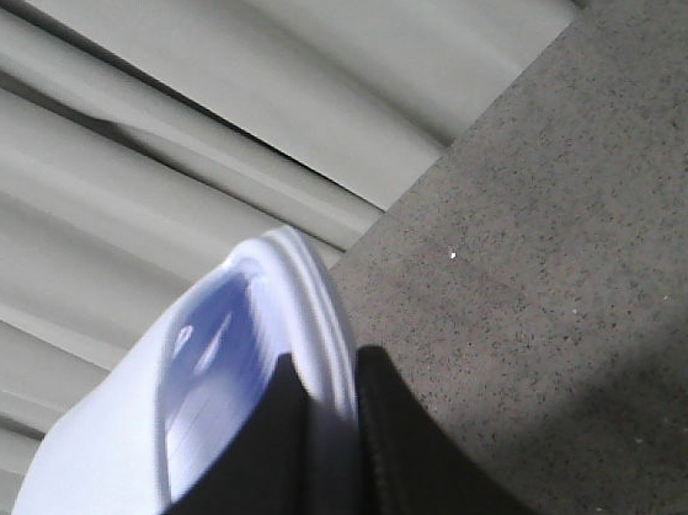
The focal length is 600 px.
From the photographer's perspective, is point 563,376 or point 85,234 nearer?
point 563,376

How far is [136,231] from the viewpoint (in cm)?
70.0

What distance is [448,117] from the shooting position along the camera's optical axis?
0.592 m

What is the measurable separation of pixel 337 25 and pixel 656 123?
0.942ft

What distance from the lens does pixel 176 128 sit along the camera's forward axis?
0.579 meters

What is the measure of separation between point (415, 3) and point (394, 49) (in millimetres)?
52

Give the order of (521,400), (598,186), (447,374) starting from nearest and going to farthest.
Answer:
1. (521,400)
2. (598,186)
3. (447,374)

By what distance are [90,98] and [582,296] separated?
0.467m

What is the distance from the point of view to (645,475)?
0.282 m

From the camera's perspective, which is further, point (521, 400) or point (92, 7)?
point (92, 7)

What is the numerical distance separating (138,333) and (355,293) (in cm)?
31.1

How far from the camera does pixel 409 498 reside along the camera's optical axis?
0.068 metres

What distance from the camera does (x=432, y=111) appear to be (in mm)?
591

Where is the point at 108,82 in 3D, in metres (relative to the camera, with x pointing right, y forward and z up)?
(-0.218, 0.553, 0.162)

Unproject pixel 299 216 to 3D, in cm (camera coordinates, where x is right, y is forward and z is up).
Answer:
(-4.9, 66.6, 4.5)

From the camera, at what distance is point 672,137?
14.11 inches

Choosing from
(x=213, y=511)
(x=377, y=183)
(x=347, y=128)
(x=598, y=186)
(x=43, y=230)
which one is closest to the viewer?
(x=213, y=511)

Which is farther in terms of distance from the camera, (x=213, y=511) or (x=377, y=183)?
(x=377, y=183)

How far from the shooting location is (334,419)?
91 mm

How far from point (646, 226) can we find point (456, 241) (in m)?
0.176

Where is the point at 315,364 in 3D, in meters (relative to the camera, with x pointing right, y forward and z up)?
(-0.005, 0.104, -0.018)

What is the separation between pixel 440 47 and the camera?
0.541 metres

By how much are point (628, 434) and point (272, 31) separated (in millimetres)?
427
